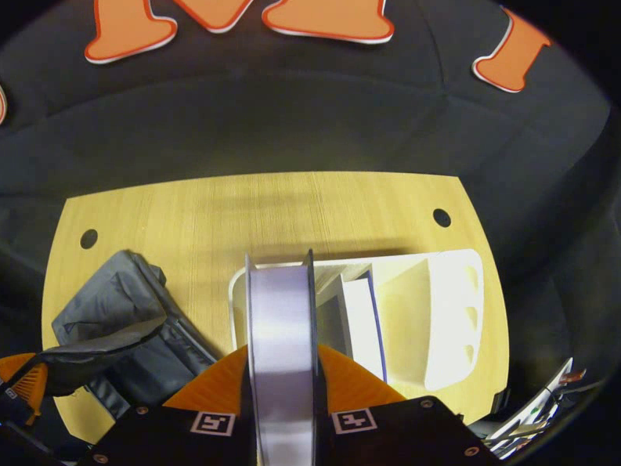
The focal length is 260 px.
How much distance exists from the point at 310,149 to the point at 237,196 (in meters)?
0.20

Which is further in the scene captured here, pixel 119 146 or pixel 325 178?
pixel 325 178

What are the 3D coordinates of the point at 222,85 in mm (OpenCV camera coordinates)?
(-114, -238, 277)

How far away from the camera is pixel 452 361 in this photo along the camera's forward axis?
28.8cm

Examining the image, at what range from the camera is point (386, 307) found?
0.44 meters

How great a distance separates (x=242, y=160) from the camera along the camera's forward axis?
49.7 cm

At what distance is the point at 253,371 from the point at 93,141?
50.1 centimetres

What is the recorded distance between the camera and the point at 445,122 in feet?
1.31

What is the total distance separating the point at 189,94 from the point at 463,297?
1.710 feet

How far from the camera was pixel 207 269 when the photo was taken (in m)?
0.45

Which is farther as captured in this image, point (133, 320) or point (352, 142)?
point (352, 142)

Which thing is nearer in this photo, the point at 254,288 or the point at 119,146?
the point at 254,288

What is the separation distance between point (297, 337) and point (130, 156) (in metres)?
0.51

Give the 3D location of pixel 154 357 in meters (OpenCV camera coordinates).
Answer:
(-0.263, 0.246, 0.319)

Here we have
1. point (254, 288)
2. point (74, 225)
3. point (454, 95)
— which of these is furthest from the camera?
point (74, 225)

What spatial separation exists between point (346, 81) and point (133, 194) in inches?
22.11

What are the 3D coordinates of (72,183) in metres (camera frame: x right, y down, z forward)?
(-0.605, -0.161, 0.411)

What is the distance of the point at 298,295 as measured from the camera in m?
0.13

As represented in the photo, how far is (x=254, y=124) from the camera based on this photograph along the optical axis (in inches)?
14.97

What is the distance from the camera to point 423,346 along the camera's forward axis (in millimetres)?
305

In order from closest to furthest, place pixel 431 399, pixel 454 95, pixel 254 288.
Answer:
pixel 431 399 → pixel 254 288 → pixel 454 95

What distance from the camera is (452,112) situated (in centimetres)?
36.8

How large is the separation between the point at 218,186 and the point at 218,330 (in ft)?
1.18
